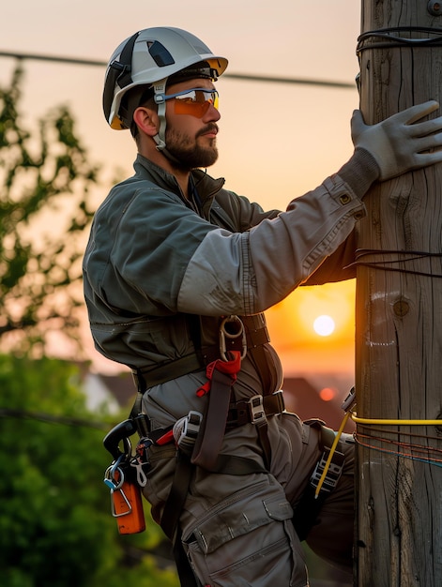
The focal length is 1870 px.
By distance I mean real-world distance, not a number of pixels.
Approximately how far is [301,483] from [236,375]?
2.56 feet

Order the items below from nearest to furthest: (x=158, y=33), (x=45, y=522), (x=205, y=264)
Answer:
(x=205, y=264)
(x=158, y=33)
(x=45, y=522)

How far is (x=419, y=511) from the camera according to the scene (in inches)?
250

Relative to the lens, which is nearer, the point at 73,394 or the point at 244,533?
the point at 244,533

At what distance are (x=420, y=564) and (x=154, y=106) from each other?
2323 mm

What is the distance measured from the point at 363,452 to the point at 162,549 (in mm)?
65907

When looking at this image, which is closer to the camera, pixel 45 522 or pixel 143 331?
pixel 143 331

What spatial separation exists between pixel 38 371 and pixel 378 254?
49943 mm

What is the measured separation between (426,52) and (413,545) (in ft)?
5.55

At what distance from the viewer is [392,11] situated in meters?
6.53

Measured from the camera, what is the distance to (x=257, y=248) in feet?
20.9

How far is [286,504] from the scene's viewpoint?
693 cm

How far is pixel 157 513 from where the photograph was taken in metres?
7.37

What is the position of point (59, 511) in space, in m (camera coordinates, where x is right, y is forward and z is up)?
(-4.75, 55.15, -6.43)

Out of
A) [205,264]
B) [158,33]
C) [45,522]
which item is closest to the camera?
[205,264]

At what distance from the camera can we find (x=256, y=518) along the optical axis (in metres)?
6.79

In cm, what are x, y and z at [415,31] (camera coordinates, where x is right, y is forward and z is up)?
(67, 648, 91)

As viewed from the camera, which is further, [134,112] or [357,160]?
[134,112]

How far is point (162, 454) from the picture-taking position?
23.5 feet

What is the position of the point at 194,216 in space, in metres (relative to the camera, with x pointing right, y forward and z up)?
(-0.09, 6.72, 0.28)

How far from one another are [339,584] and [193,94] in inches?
1607

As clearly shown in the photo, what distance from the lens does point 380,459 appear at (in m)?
6.51

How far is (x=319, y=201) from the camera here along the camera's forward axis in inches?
254
